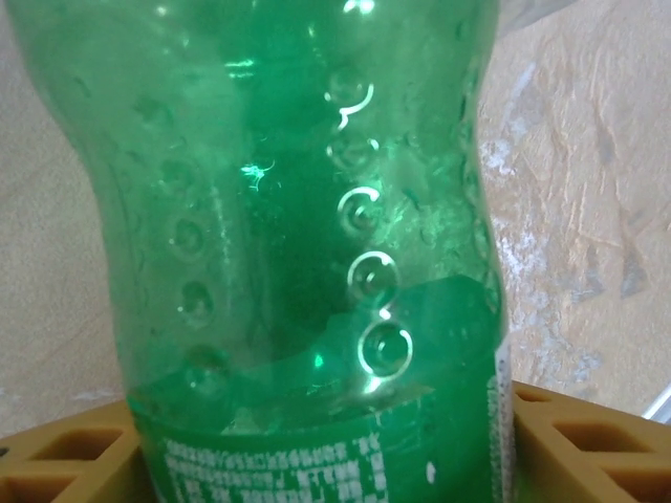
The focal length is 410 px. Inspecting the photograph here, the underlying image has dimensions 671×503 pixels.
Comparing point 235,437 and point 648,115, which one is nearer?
point 235,437

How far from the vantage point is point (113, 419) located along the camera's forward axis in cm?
7.3

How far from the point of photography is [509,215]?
110mm

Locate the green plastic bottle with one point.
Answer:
[304,241]

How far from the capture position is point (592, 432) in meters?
0.071

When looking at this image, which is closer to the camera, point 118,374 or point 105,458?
point 105,458

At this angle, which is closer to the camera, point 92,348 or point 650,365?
point 92,348

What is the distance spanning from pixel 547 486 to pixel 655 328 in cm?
9.7

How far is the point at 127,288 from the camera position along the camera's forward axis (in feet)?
0.275

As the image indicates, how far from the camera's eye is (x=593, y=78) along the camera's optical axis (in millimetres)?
108

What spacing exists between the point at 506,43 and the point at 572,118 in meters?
0.028

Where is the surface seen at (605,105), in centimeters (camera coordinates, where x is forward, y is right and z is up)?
(11.0, 7.5, 3.9)

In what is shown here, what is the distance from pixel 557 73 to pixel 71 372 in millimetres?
141

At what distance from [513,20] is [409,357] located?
90mm

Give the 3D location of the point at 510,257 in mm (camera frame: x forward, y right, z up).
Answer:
(113, 50, -2)

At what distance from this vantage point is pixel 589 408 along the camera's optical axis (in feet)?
0.241

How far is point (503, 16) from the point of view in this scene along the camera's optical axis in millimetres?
99

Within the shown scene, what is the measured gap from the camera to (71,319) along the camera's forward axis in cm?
9.2
